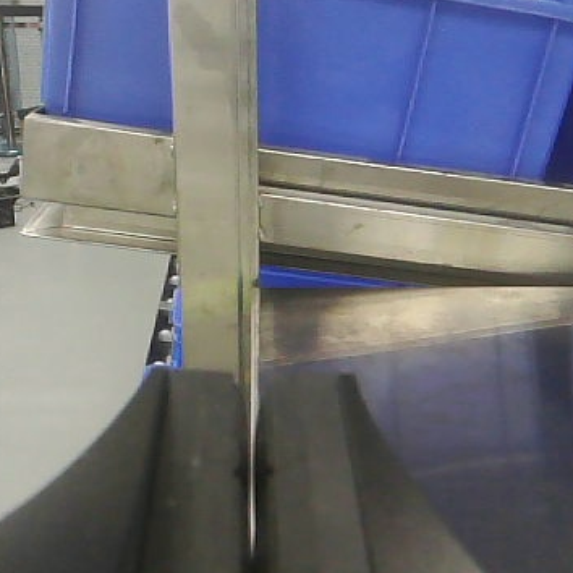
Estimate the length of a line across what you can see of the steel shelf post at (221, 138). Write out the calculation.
Physical span ≈ 6.0 cm
Edges: (176, 139), (257, 138)
Span in pixels = √((257 - 176)² + (139 - 138)²) = 81 px
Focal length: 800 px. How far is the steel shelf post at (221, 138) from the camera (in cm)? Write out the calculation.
Depth = focal length · physical span / span in pixels = 800 · 6.0 / 81 = 59.3 cm
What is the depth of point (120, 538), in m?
0.074
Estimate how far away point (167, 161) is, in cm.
64.0
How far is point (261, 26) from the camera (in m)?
0.644
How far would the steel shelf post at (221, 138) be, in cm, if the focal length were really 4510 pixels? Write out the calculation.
Depth = focal length · physical span / span in pixels = 4510 · 6.0 / 81 = 334.1 cm
